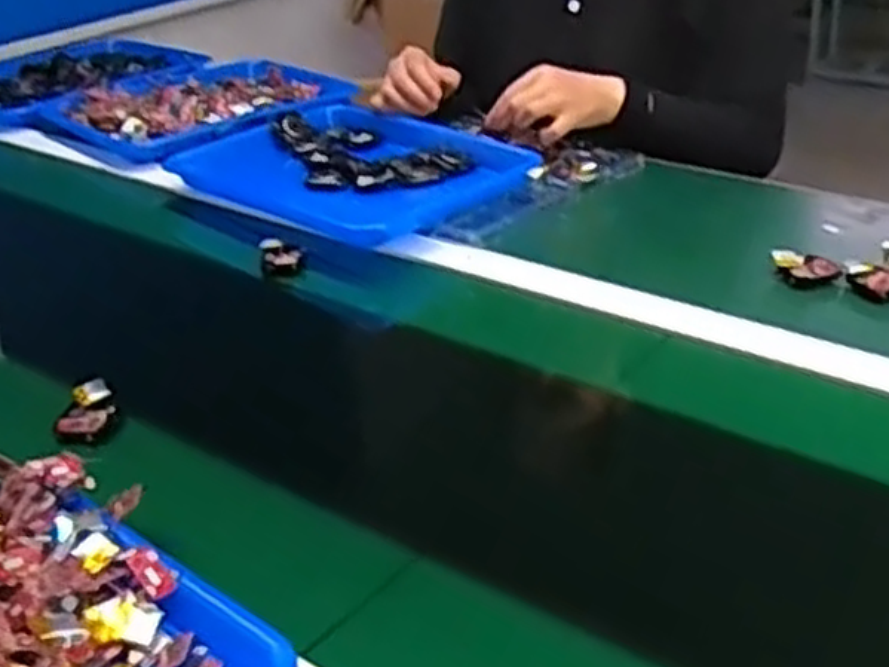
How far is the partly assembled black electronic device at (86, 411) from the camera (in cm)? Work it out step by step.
Edge pixels: (90, 378), (90, 446)
True span: about 4.8 cm
Apparent span = 446 - 378 = 68 px
Focal length: about 1050 px
Distance from the camera = focal length * true span / apparent span = 1050 * 4.8 / 68 = 74.1 cm
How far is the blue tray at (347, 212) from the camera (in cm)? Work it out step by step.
Edge pixels: (165, 166), (537, 154)
True span: about 37.1 cm
Apparent span = sqrt((537 - 165)^2 + (166 - 154)^2) = 372 px
Distance from the camera = focal length * true span / apparent span = 1050 * 37.1 / 372 = 104.7 cm
